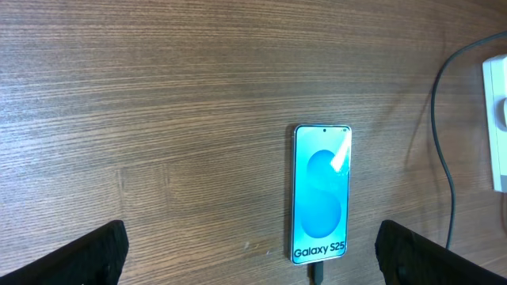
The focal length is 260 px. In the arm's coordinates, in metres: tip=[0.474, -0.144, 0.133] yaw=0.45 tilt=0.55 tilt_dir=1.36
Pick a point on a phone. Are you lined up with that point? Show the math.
Phone: at (322, 142)
Where the gripper would land: (195, 175)
Offset right in the image ≈ 0.128 m
Offset up in the image ≈ 0.031 m
Image right, in the arm's axes = (cos(yaw), sin(yaw)) = (cos(0.45), sin(0.45)) = (0.900, 0.435)
Image up, in the arm's axes = (-sin(yaw), cos(yaw)) = (-0.435, 0.900)
Move = offset right * image right + offset up * image up = 0.128 * (0.900, 0.435) + 0.031 * (-0.435, 0.900) = (0.102, 0.084) m
Goal = tip + move = (0.474, -0.144) + (0.102, 0.084) = (0.576, -0.060) m
Distance to move = sqrt(0.102^2 + 0.084^2) = 0.132 m
Lined up (within 0.02 m)? 0.132 >= 0.02, so no
